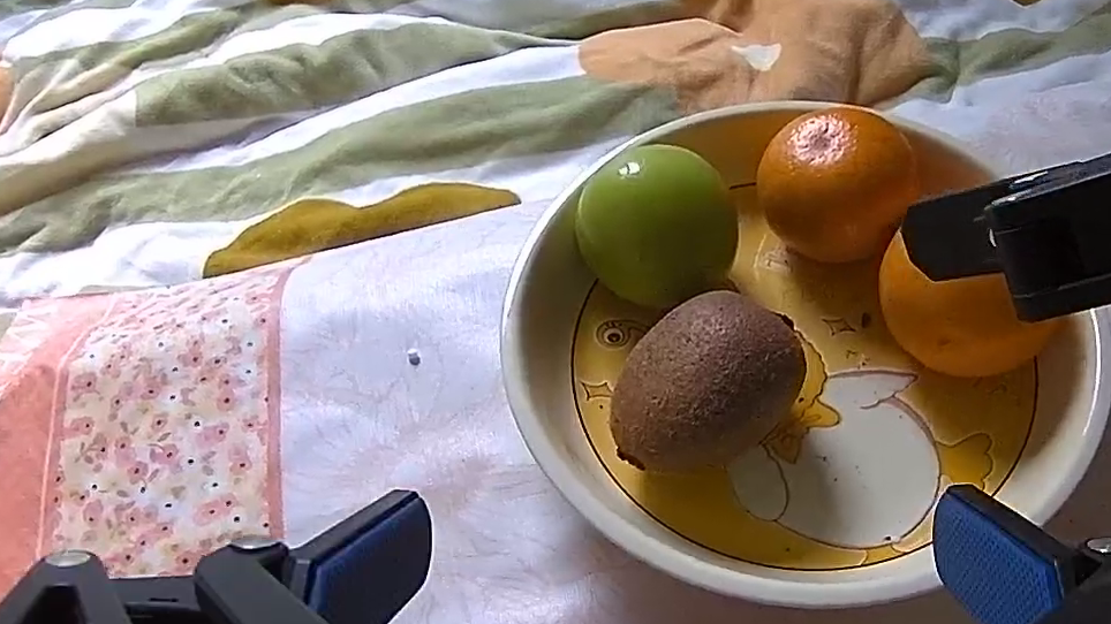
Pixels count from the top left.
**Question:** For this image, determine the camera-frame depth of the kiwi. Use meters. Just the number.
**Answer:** 0.241

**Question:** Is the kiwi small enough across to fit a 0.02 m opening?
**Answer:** no

